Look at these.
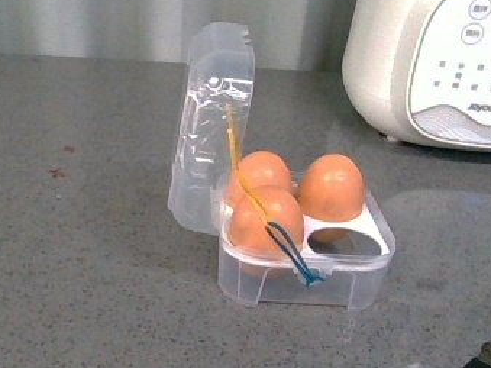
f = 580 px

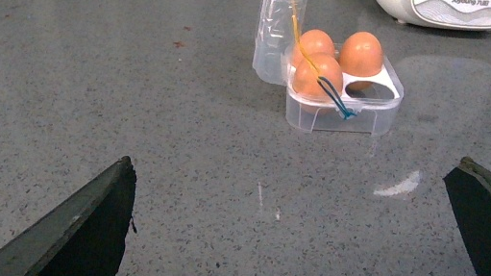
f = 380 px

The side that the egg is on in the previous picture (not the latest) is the right.
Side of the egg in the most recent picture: right.
